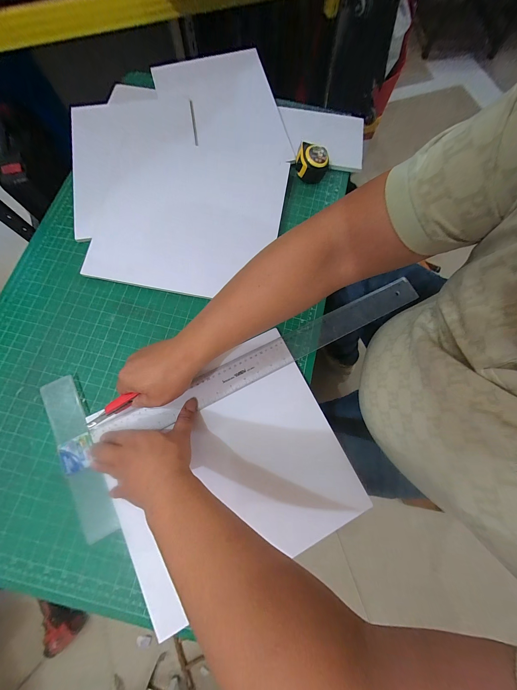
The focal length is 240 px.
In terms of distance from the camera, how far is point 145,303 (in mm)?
447

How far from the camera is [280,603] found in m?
0.172

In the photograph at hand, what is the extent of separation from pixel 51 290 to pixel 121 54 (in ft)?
2.119

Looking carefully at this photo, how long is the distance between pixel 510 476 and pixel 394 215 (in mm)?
223

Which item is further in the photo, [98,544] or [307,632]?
[98,544]

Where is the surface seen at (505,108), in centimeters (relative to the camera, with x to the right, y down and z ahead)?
(17.0, -16.3, 16.7)

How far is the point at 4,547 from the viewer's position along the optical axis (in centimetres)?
34.6

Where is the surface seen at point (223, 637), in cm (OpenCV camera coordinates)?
(-2.5, 20.4, 17.0)

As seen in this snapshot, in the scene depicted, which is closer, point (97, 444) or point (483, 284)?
point (483, 284)

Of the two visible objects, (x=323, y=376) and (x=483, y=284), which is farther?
(x=323, y=376)

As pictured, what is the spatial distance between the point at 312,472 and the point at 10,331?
1.875ft

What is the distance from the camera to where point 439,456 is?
0.236 metres

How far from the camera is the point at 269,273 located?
0.276 m

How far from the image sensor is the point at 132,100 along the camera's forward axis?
55.6 centimetres

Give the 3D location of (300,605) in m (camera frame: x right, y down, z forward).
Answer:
(0.030, 0.183, 0.171)

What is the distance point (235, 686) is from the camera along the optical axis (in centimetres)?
15.4

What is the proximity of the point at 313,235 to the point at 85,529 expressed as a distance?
50.7 cm

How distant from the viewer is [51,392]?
1.303 ft

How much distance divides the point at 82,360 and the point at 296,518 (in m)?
0.433

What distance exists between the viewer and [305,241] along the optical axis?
26.2 cm

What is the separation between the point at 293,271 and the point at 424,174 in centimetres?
13.5

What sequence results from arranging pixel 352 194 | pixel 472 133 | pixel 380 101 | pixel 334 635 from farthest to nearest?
pixel 380 101 → pixel 352 194 → pixel 472 133 → pixel 334 635

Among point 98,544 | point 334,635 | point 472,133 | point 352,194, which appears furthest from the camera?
point 98,544
